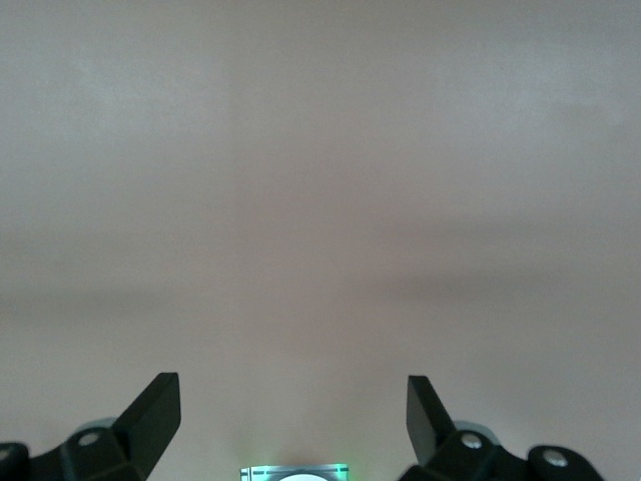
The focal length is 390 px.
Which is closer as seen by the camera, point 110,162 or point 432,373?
point 110,162

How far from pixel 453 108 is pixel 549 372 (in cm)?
48.5

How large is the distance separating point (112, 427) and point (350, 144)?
0.500 metres

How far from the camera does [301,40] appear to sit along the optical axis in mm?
525

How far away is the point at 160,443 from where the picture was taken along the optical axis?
13.4 centimetres

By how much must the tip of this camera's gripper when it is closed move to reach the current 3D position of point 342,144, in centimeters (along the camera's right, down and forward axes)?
(3.8, -20.1, 39.8)

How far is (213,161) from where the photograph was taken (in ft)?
1.832

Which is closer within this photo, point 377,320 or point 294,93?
point 294,93

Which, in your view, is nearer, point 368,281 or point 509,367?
point 368,281

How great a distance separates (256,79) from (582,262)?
58.3 cm

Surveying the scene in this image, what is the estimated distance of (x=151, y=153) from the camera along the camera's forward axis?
21.72 inches

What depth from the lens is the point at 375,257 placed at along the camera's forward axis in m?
0.607

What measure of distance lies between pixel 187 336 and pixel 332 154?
1.208 ft

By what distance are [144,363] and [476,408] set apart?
0.577 meters

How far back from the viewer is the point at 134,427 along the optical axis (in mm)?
114

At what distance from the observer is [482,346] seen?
2.151ft

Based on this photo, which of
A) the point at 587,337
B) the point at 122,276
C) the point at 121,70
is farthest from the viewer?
the point at 587,337

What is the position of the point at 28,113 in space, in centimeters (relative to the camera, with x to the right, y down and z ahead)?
(-40.7, -17.7, 53.1)

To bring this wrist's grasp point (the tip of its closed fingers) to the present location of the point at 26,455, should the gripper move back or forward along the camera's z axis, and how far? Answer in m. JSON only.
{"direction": "back", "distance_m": 0.052}

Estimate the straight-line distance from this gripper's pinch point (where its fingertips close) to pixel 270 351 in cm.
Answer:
49.6

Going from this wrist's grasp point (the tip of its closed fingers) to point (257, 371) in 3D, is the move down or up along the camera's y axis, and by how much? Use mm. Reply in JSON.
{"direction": "down", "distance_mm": 157}

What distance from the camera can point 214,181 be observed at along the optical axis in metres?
0.566

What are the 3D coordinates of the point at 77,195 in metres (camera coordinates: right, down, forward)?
(-0.359, -0.067, 0.561)

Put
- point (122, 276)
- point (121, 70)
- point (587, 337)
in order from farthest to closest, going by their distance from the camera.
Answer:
point (587, 337), point (122, 276), point (121, 70)

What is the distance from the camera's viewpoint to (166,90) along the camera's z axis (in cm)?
53.2

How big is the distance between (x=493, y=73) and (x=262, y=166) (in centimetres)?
35.5

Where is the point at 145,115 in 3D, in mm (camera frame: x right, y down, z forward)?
(-248, -177, 539)
